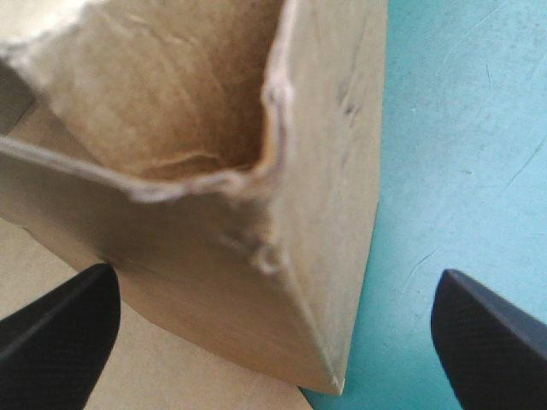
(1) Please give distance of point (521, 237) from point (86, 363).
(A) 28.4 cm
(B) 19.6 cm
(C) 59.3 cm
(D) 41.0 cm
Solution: B
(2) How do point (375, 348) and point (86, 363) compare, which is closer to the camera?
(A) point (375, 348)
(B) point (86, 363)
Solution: B
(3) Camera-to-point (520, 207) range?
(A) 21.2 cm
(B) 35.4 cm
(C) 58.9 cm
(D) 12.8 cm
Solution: A
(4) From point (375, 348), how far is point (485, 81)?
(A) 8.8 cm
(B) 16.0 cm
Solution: B
